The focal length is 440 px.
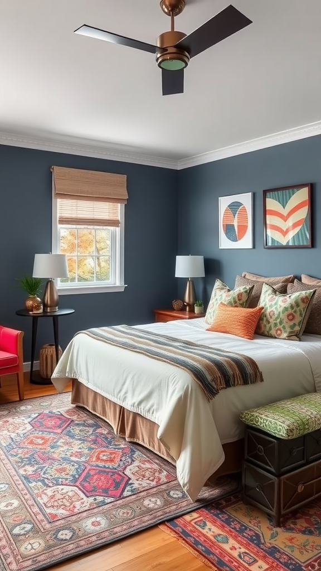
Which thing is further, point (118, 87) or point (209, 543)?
point (118, 87)

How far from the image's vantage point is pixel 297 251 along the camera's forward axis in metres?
4.60

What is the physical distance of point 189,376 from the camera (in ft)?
8.49

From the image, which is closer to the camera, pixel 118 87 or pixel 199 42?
pixel 199 42

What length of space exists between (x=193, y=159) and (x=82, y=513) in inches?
182

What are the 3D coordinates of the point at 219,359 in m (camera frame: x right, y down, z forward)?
(0.38, 0.47, 2.80)

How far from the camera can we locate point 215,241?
222 inches

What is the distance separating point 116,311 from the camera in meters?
5.70

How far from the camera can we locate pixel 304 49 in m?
2.76

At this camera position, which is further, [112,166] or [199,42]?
[112,166]

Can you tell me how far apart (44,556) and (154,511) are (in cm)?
62

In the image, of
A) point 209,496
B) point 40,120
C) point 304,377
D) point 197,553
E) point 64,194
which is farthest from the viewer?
point 64,194

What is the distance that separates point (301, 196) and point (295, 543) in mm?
3322

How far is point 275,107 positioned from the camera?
12.6 feet

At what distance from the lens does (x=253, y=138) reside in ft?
16.0

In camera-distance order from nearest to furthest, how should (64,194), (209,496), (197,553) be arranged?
1. (197,553)
2. (209,496)
3. (64,194)

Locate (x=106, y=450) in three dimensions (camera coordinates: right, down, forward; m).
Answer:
(-0.38, 1.16, 3.09)

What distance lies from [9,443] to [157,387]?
50.4 inches

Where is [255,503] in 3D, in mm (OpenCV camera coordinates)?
(517, 1187, 2395)

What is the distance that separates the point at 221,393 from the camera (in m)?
2.61

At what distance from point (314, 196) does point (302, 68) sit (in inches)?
63.7

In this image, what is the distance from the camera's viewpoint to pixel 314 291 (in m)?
3.71

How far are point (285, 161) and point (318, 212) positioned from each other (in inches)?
28.2
